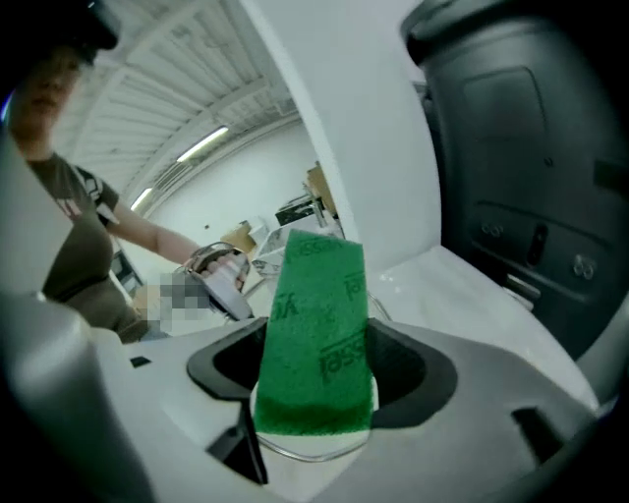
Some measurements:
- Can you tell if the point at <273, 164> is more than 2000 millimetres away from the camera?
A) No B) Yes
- B
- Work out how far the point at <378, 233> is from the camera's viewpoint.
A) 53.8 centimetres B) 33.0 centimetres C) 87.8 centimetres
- B
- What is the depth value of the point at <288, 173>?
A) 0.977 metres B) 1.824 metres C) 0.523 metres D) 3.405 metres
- D
